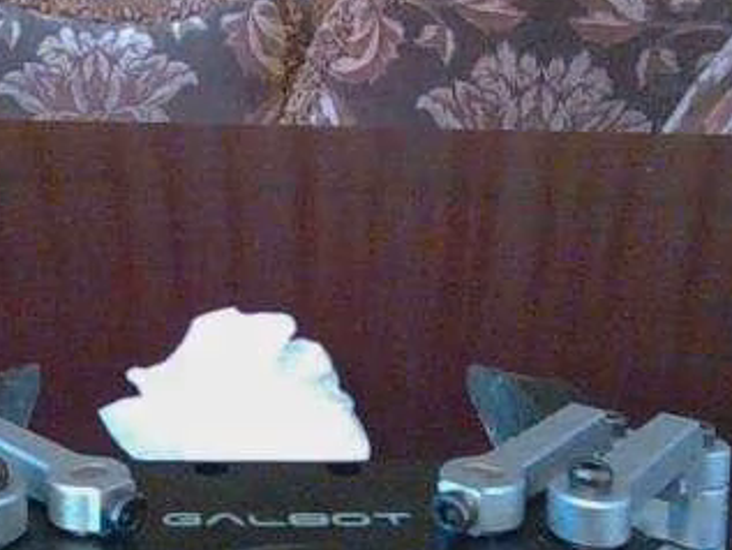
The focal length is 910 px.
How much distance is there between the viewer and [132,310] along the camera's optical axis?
0.970 ft

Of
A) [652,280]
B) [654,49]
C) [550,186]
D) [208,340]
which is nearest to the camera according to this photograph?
[208,340]

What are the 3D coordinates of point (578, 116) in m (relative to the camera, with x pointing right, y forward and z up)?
(0.285, 1.275, 0.218)

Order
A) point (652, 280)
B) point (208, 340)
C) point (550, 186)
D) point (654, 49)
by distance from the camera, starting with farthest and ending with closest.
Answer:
1. point (654, 49)
2. point (550, 186)
3. point (652, 280)
4. point (208, 340)

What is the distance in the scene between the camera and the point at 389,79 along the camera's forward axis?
4.256ft

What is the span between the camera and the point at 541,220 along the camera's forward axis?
1.169 feet

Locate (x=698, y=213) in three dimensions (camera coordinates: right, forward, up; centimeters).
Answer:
(12.3, 36.4, 2.4)

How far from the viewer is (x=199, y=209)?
1.175ft

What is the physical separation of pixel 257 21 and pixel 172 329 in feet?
3.79

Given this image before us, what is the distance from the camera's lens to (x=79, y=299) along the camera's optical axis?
0.984 ft

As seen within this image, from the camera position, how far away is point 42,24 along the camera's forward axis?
1.35 metres

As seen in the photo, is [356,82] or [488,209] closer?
[488,209]

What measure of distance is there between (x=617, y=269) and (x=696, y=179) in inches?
3.34

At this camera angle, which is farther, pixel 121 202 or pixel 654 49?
pixel 654 49

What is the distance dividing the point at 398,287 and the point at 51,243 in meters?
0.13

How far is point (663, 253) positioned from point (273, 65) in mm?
1113

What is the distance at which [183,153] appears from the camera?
40.7 cm

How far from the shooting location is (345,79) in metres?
1.31

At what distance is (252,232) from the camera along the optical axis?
0.34 meters

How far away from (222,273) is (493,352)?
9.6cm

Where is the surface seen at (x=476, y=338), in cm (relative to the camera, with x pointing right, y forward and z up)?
(3.3, 28.9, -1.9)

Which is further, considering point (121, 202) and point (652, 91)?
point (652, 91)

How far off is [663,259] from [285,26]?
1.13m
